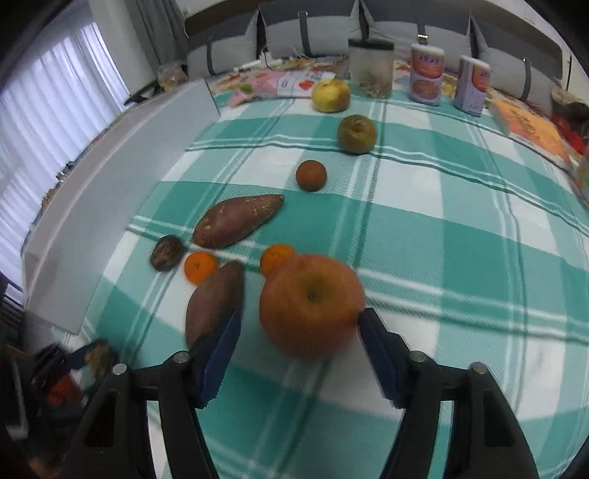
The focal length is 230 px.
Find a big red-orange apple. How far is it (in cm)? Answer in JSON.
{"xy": [313, 306], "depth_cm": 11.1}
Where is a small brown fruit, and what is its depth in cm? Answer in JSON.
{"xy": [311, 176], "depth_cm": 21.1}
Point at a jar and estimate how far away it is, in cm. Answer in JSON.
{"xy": [371, 68], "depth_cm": 28.8}
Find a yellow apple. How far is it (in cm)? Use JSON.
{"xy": [330, 95], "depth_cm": 28.5}
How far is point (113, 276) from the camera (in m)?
0.23
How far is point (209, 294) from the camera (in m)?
0.15
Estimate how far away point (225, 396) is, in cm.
14.1
